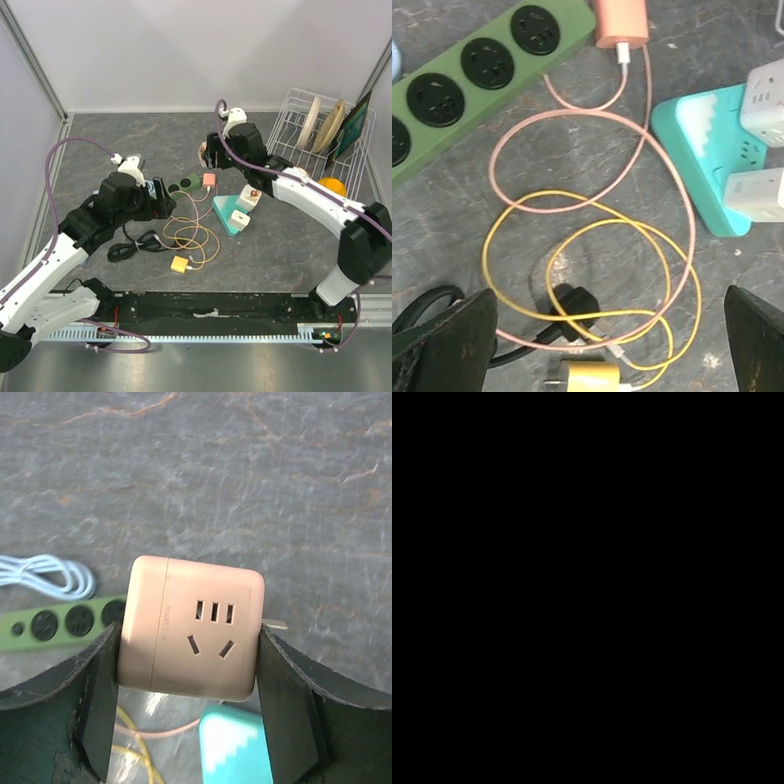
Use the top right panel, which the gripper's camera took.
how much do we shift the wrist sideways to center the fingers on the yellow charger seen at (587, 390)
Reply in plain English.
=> The TCP must translate sideways to align with the yellow charger seen at (587, 390), by 1.9cm to the left.
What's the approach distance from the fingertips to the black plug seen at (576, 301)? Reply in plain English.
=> In the pointing direction, the distance still to close between the jaws and the black plug seen at (576, 301) is 9.0cm.
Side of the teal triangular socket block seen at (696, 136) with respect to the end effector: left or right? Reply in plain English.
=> With the gripper as reference, the teal triangular socket block seen at (696, 136) sits to the right.
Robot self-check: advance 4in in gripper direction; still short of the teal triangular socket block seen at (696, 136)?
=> Yes.
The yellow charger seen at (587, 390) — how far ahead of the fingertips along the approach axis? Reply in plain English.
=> Projected onto the approach axis, the distance from the fingertips to the yellow charger seen at (587, 390) comes to 4.2cm.
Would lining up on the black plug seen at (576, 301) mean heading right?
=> No.
